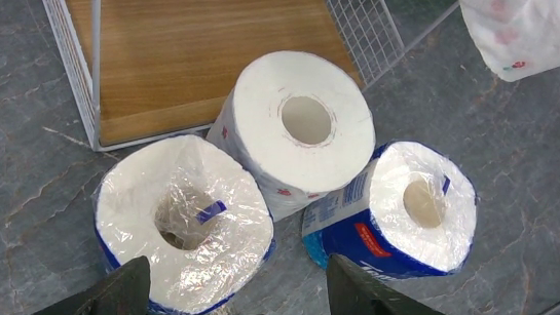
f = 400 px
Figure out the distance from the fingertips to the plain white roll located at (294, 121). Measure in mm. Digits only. 169
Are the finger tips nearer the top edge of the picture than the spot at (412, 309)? yes
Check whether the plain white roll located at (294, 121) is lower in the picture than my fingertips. no
